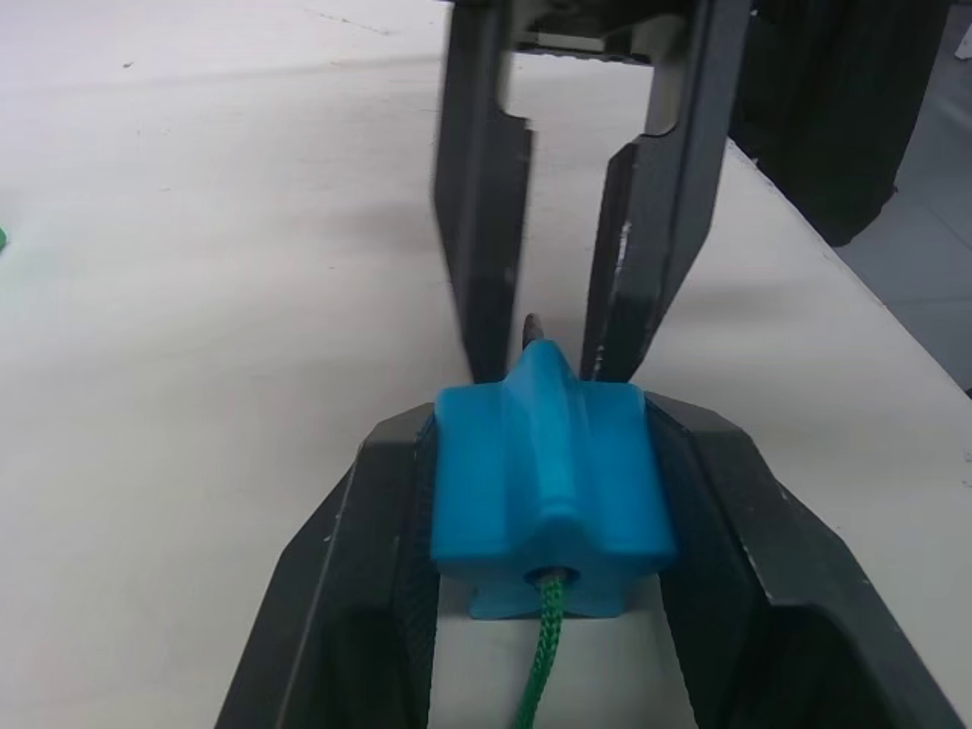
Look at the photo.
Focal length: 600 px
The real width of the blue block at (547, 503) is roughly 29 mm.
